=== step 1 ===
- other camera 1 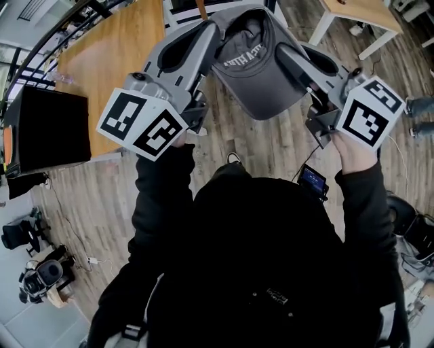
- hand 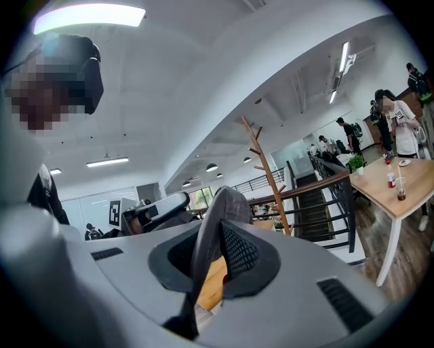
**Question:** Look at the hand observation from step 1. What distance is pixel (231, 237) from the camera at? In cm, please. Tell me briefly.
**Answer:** Somewhere near 8.0 centimeters.

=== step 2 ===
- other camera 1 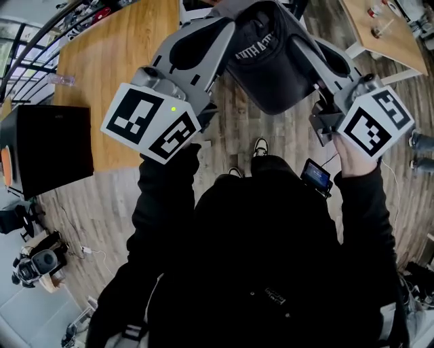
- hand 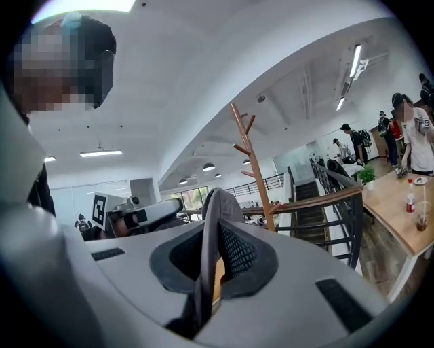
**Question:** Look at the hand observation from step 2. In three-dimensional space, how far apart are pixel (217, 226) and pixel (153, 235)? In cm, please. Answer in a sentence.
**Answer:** That's roughly 6.1 centimeters.

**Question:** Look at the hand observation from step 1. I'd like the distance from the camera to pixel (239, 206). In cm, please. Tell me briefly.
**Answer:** 12.5 centimeters, roughly.

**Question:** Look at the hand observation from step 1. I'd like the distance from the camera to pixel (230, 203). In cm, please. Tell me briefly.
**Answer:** Depth: 11.8 centimeters.

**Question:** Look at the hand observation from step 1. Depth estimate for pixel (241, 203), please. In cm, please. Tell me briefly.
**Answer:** 12.8 centimeters, roughly.

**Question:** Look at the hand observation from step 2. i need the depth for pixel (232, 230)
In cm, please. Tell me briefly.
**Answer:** 8.3 centimeters, roughly.

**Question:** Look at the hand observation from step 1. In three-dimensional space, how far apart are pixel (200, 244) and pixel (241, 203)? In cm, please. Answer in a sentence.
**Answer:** It comes to 7.1 centimeters.

